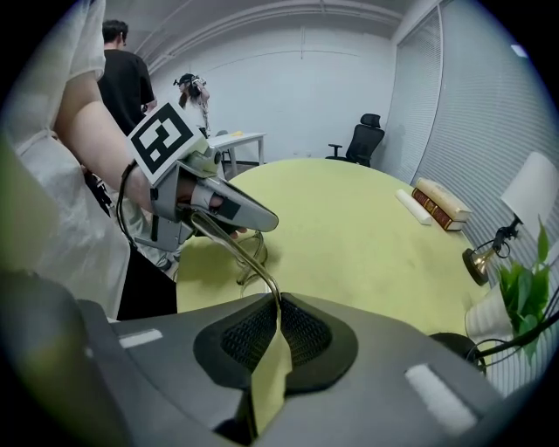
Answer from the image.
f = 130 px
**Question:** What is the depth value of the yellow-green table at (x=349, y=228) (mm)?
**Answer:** 266 mm

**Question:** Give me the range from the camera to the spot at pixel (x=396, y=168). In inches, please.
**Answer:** 44.4 in

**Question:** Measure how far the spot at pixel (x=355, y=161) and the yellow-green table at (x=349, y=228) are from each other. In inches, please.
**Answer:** 82.1 in

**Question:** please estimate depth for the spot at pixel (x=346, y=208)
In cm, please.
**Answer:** 32.2 cm

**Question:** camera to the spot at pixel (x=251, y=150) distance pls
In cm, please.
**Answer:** 261.2 cm

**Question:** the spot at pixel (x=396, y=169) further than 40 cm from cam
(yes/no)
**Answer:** Yes

